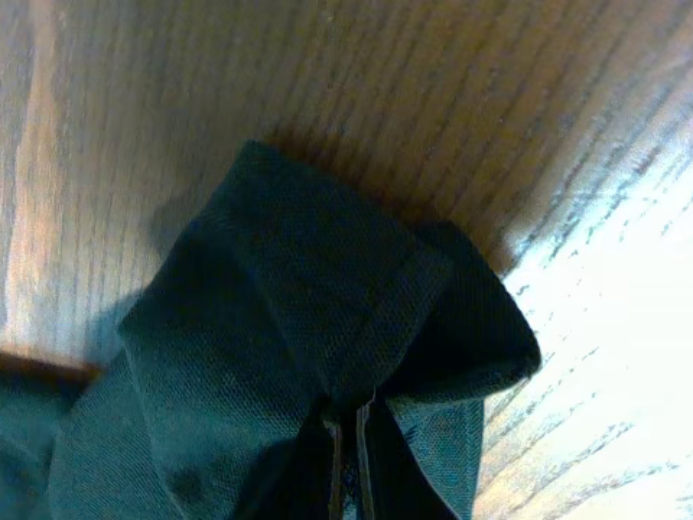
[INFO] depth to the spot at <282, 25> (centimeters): 9.6
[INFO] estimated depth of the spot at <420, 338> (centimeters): 9.4
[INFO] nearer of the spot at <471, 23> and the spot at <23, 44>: spot at <471, 23>
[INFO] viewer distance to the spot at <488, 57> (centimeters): 8.8
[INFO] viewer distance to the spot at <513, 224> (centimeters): 10.0
